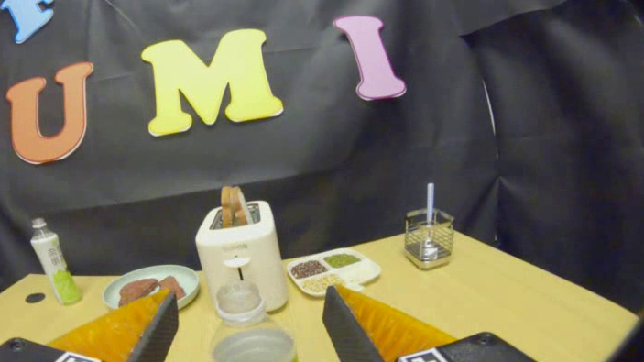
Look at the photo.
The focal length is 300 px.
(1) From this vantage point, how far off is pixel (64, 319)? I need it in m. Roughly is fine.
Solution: 0.31 m.
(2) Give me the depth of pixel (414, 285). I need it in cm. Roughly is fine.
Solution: 45 cm.
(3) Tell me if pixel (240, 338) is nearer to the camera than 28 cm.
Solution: Yep.
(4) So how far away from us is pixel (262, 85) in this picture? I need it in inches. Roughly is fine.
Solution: 27 in.
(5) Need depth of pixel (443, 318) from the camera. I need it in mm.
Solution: 347 mm.
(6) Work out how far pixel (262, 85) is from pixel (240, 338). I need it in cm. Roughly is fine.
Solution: 65 cm.
